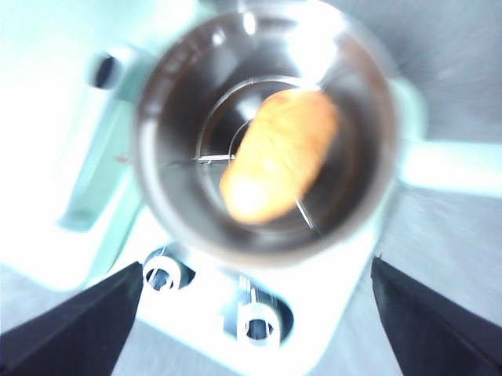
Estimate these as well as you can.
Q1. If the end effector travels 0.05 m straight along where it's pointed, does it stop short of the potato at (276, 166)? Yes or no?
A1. Yes.

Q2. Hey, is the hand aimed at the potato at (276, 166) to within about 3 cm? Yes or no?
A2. Yes.

